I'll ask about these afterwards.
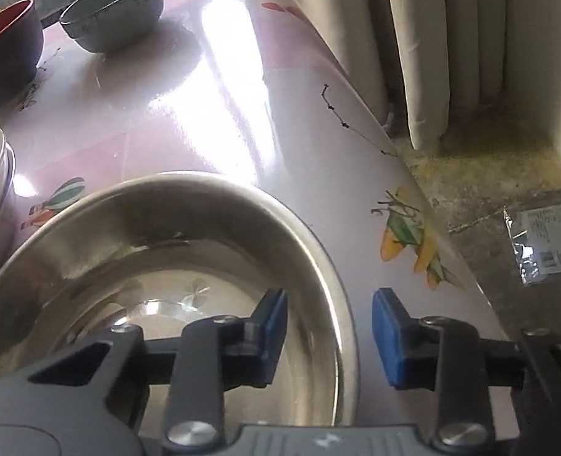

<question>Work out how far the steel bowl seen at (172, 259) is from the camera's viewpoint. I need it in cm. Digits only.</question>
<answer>20</answer>
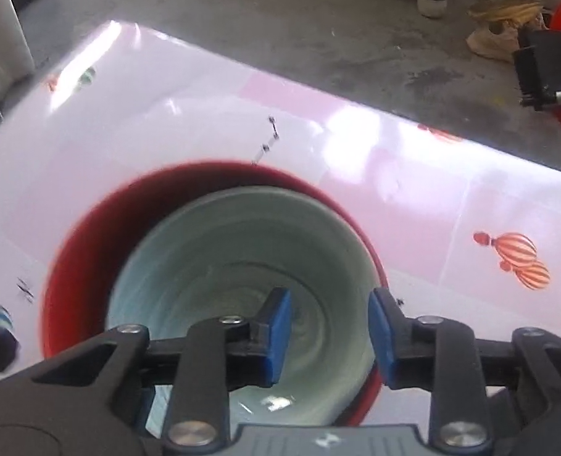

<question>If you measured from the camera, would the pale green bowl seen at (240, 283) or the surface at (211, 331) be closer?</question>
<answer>surface at (211, 331)</answer>
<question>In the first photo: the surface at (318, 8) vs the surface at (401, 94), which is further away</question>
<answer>surface at (401, 94)</answer>
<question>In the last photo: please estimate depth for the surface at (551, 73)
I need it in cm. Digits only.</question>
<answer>68</answer>
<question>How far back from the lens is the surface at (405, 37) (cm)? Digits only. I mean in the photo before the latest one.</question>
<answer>72</answer>
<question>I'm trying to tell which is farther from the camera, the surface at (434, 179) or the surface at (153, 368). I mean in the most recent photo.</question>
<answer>surface at (434, 179)</answer>
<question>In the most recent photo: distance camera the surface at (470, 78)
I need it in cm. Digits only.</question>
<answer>112</answer>
